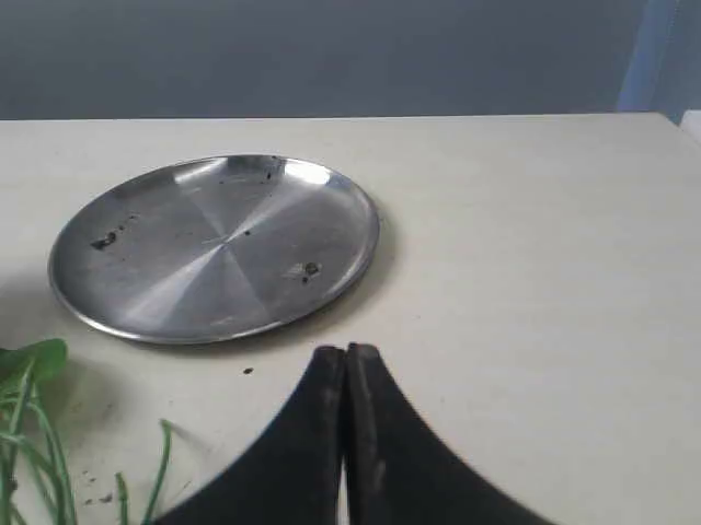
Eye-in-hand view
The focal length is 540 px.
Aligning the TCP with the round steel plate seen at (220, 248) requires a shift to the left.
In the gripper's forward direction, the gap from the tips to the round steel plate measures 318 millimetres.
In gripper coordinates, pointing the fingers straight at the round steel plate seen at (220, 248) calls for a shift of 103 millimetres to the left and 91 millimetres down.
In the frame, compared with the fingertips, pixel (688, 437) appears lower.
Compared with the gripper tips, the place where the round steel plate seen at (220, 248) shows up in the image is higher.
